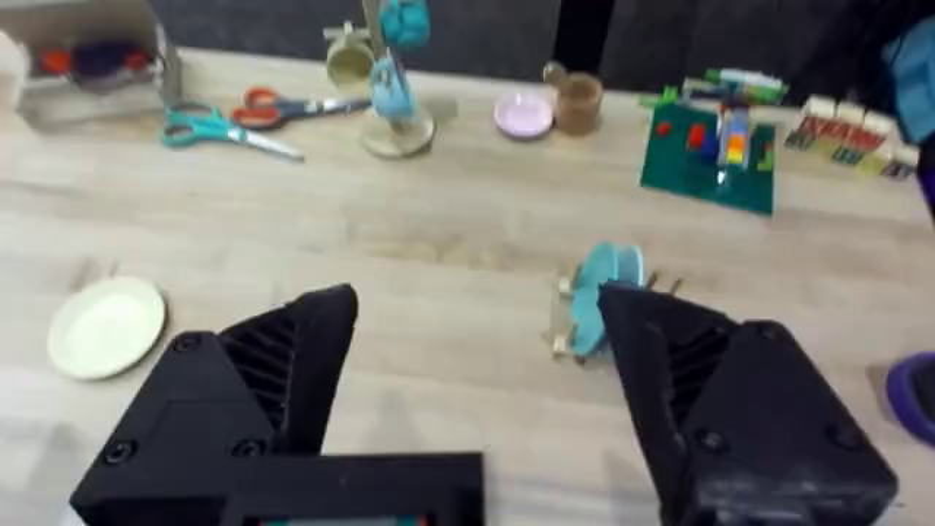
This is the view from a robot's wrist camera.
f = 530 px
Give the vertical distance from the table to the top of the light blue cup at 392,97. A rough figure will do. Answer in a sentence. The top of the light blue cup at 392,97 is 5 inches above the table.
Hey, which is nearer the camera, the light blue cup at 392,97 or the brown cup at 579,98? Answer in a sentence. Of the light blue cup at 392,97 and the brown cup at 579,98, the one in front from the camera's view is the light blue cup.
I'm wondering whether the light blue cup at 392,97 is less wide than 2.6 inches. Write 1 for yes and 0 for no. 1
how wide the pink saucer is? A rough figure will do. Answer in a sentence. For the pink saucer, the width is 3 inches.
